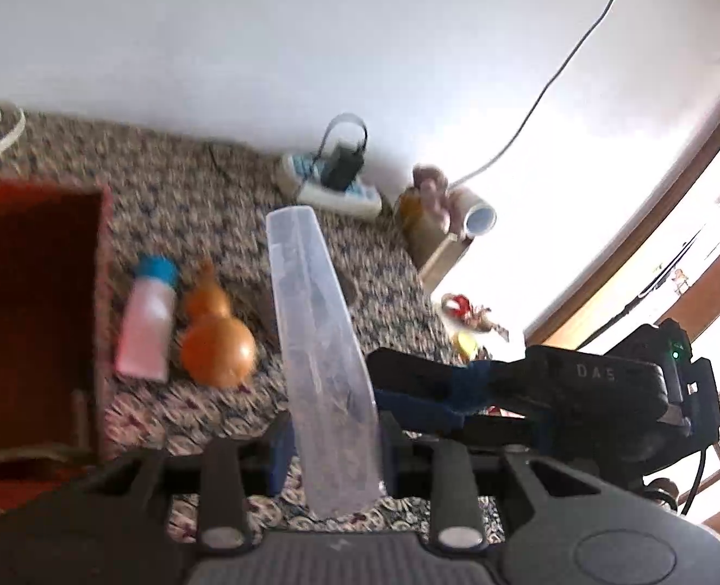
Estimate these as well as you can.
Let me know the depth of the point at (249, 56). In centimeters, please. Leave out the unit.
52.8
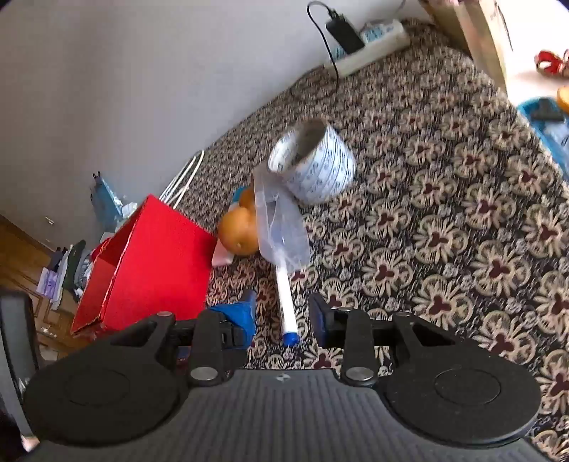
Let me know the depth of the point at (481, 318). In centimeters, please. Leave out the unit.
12.9
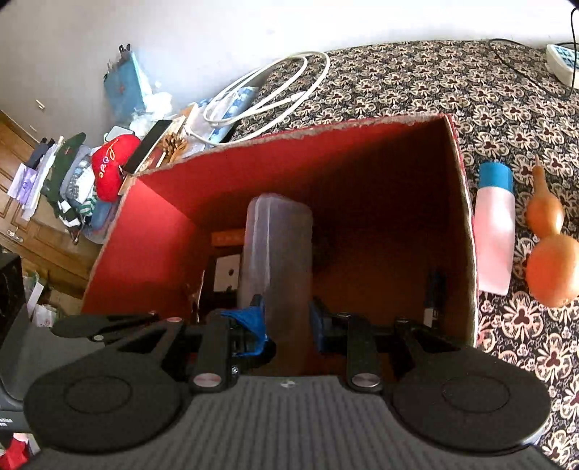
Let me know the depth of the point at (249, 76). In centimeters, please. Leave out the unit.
52.7
